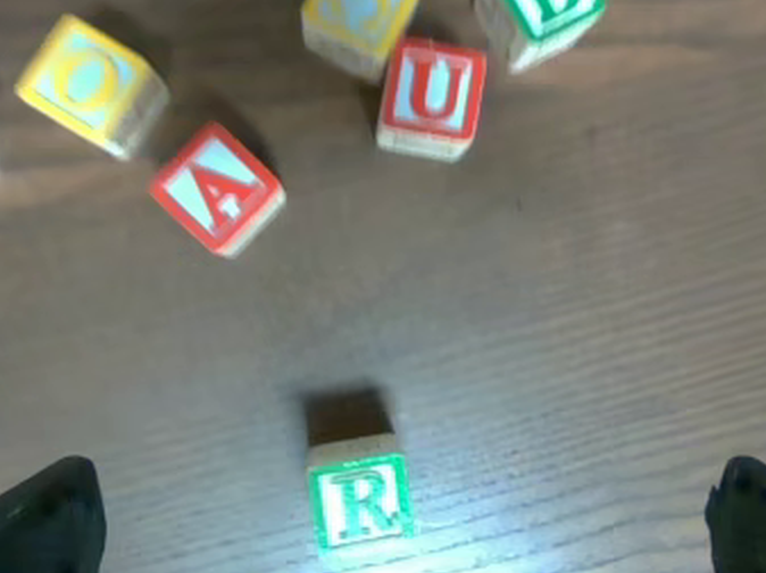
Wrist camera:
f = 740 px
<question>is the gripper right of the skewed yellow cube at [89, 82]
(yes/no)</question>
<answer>yes</answer>
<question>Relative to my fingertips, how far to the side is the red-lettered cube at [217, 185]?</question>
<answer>left: 5.5 centimetres</answer>
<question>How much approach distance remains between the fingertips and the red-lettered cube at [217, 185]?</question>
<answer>13.9 centimetres</answer>
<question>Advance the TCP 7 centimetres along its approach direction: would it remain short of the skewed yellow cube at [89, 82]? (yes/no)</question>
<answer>yes</answer>
